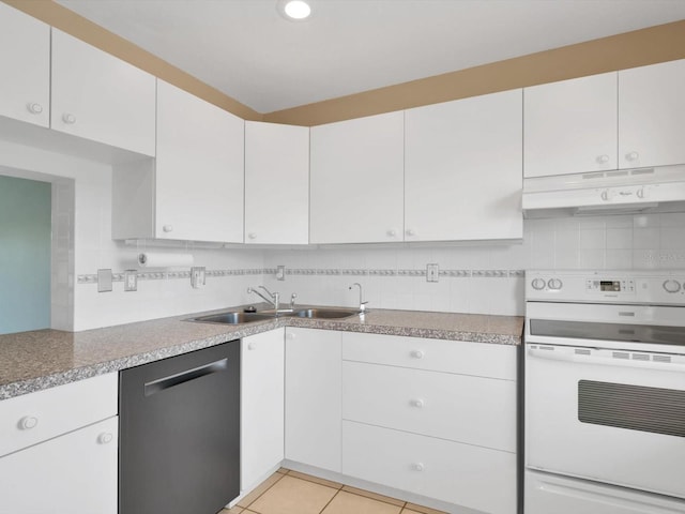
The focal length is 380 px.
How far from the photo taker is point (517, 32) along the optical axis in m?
1.95

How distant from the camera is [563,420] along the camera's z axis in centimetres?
155

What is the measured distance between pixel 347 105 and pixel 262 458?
2.26 m

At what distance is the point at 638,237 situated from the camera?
6.47 feet

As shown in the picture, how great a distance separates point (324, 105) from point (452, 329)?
183 centimetres

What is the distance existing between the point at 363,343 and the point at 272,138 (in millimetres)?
1367

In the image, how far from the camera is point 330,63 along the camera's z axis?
225 centimetres

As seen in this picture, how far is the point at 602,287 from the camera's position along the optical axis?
1966 mm

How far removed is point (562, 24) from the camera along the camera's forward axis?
74.1 inches

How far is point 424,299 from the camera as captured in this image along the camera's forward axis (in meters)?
2.45

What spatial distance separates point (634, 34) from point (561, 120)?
26.0 inches

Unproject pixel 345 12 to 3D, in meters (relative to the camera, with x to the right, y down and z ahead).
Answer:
(0.01, -1.14, 1.78)

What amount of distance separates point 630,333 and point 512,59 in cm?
160

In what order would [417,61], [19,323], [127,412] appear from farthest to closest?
[417,61], [19,323], [127,412]

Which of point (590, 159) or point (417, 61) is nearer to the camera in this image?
point (590, 159)

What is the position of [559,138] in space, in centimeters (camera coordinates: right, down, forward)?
(105, -57, 185)

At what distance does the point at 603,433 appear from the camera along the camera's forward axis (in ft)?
4.90

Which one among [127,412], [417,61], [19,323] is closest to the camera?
[127,412]

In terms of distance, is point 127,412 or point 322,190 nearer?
point 127,412

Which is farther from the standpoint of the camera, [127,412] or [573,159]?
[573,159]

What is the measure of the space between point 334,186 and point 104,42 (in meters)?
1.38

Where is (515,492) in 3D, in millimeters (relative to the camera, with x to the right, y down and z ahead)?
(745, 1012, 1647)

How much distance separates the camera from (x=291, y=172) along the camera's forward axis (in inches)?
95.3
